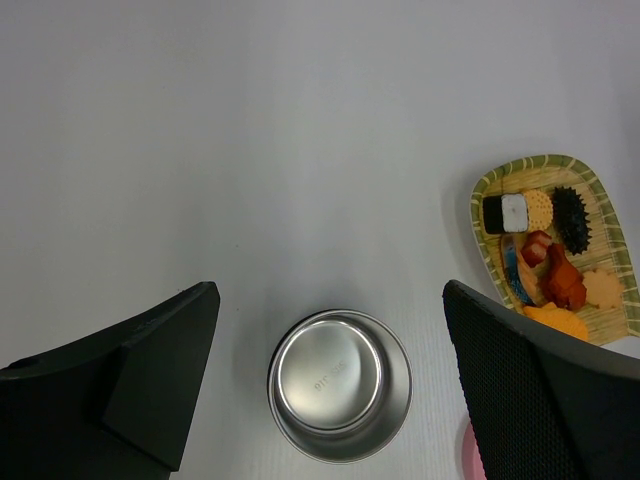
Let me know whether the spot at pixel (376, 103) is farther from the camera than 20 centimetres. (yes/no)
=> yes
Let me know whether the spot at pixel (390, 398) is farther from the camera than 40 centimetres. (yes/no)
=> no
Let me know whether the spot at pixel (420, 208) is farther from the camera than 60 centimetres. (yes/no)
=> no
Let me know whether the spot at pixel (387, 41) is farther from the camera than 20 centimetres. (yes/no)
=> yes
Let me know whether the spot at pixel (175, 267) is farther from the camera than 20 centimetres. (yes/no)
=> yes
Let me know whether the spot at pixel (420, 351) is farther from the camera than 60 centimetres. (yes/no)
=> no
